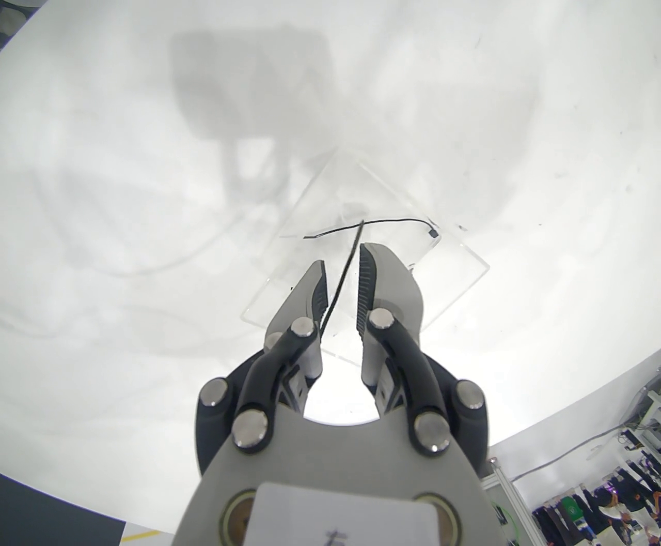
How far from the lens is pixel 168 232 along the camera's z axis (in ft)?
0.43

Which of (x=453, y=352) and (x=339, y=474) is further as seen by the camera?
(x=453, y=352)

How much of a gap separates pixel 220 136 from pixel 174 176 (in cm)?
3.1

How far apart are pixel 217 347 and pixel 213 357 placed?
0.01 m

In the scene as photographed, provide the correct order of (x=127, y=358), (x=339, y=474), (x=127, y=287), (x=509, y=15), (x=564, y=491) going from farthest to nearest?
(x=564, y=491) → (x=127, y=358) → (x=127, y=287) → (x=509, y=15) → (x=339, y=474)

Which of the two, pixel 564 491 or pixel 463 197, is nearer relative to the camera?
pixel 463 197

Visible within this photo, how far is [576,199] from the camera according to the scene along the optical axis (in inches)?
6.81

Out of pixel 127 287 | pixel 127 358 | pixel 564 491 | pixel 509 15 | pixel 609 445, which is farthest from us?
pixel 564 491

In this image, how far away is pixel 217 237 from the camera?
137 mm

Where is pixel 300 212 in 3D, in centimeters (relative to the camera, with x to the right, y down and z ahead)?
(-2.3, -2.8, 14.0)

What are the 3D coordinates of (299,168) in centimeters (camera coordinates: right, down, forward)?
(-2.2, -4.8, 12.8)

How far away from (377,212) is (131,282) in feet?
0.51

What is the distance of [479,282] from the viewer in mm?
194

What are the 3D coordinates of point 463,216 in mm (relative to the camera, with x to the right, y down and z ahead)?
(80, -29, 163)

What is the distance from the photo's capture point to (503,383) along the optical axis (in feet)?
0.92

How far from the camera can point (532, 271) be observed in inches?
7.86

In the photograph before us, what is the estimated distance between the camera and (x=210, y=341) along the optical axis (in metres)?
0.17

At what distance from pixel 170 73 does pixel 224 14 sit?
33 millimetres

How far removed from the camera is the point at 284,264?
6.06 inches

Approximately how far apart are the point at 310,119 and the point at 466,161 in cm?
9.2

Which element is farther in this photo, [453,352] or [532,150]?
[453,352]

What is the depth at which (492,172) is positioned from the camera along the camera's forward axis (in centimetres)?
15.0

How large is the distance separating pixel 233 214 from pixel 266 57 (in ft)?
0.24
